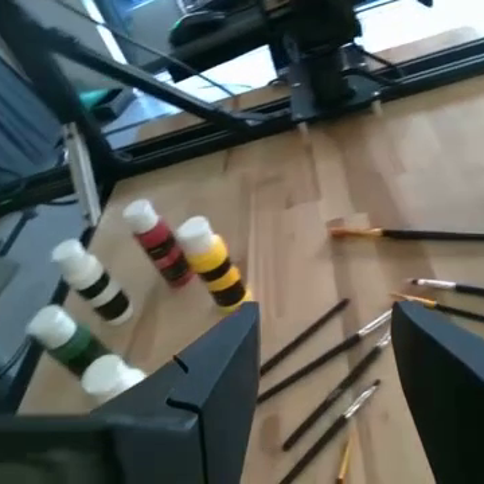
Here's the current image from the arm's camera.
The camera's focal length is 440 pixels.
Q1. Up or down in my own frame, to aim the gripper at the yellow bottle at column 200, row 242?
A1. down

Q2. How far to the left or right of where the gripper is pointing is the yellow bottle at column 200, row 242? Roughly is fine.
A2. left 87 mm

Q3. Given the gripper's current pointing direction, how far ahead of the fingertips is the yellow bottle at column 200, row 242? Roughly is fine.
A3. 242 mm

